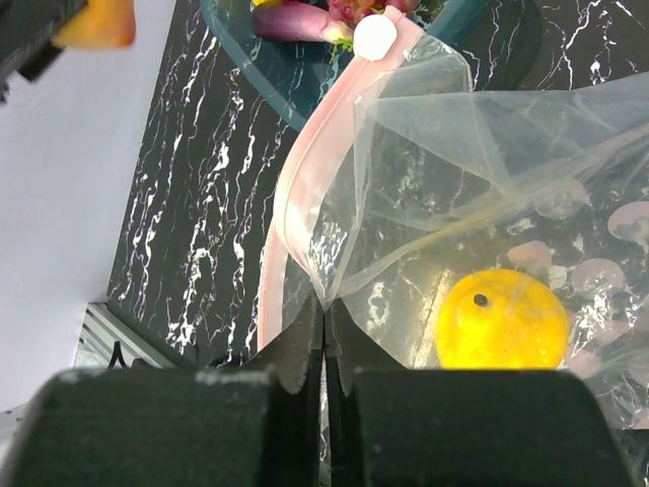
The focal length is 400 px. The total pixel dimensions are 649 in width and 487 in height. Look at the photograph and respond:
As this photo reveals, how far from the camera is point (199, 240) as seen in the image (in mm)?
577

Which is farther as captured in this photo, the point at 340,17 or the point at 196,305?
the point at 196,305

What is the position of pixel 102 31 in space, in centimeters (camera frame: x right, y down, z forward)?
(-14.9, -14.2, 25.8)

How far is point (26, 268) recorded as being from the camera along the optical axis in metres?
0.669

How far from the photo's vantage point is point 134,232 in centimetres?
68.6

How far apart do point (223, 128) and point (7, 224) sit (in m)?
0.395

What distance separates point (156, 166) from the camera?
66.4 centimetres

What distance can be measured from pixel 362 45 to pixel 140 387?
0.148m

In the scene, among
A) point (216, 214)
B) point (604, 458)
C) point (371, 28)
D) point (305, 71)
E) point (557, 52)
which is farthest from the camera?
point (216, 214)

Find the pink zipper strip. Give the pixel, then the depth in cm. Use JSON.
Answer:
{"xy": [304, 183], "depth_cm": 15.2}

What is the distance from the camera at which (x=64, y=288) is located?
28.48 inches

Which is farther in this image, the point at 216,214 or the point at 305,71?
the point at 216,214

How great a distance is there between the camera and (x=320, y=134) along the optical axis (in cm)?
15.1

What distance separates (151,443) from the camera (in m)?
0.030

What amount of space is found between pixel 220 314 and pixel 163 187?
0.251 meters

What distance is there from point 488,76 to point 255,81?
23.3cm

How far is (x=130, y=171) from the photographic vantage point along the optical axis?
28.14 inches

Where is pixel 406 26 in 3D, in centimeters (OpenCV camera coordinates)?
(2.9, -8.3, 14.7)
